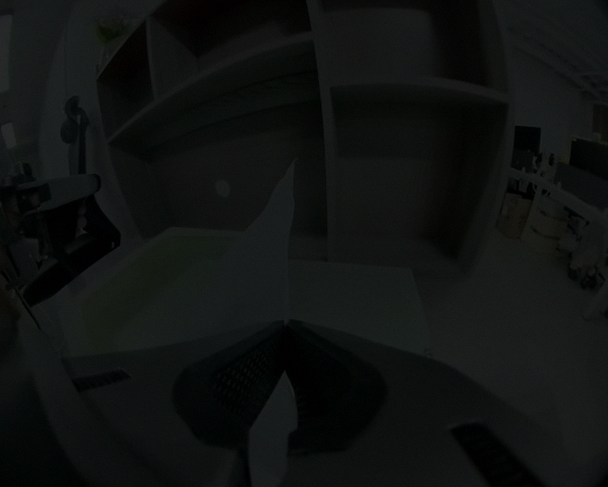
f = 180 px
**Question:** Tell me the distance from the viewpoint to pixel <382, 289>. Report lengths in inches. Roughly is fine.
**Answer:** 10

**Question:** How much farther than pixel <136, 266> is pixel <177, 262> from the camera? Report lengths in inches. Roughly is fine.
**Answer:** 3

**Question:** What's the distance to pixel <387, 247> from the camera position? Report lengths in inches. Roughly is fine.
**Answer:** 14

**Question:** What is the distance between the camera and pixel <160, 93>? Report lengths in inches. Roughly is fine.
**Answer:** 8

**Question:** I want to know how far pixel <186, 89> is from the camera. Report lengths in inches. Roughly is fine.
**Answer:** 8

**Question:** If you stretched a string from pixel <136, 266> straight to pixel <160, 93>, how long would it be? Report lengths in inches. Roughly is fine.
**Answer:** 13

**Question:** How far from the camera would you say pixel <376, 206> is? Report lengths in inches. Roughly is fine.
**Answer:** 14

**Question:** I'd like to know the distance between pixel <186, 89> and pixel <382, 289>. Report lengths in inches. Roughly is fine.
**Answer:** 18

